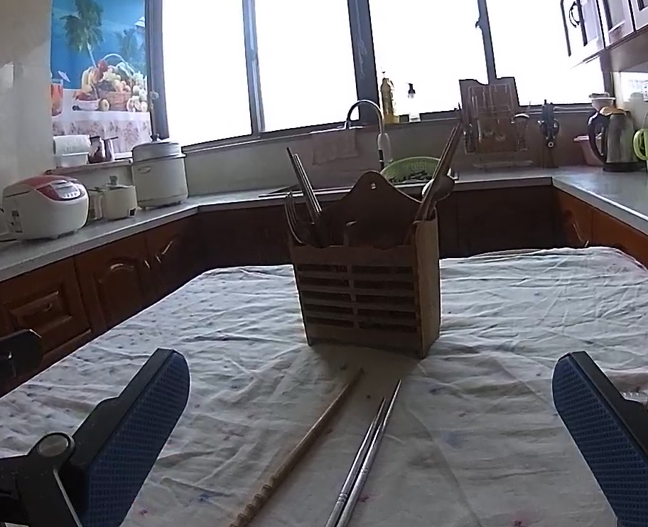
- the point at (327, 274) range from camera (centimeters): 46.7
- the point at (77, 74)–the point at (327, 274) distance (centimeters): 215.8
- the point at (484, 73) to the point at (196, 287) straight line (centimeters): 192.1
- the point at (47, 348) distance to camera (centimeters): 106.1
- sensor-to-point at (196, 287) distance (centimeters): 78.2
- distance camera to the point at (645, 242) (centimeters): 64.8
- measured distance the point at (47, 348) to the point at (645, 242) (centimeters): 147.3
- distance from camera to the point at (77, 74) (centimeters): 187.8
